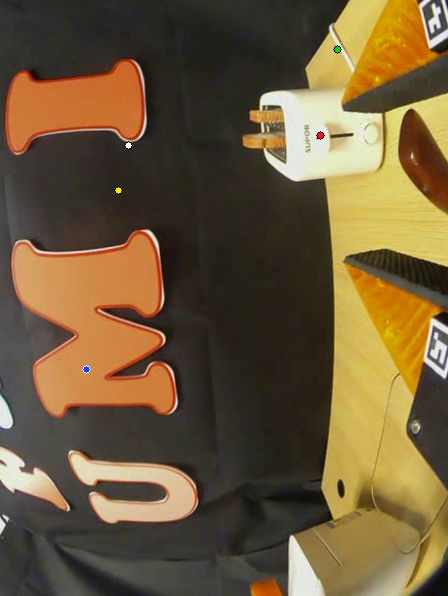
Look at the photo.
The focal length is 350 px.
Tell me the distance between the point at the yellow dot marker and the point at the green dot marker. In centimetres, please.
about 49.0 cm
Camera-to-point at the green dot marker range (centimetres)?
about 41.1 cm
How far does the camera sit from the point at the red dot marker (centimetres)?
about 35.7 cm
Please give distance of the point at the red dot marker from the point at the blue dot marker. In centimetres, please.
about 59.5 cm
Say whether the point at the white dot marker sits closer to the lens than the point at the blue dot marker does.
yes
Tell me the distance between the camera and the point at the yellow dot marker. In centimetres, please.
about 51.7 cm
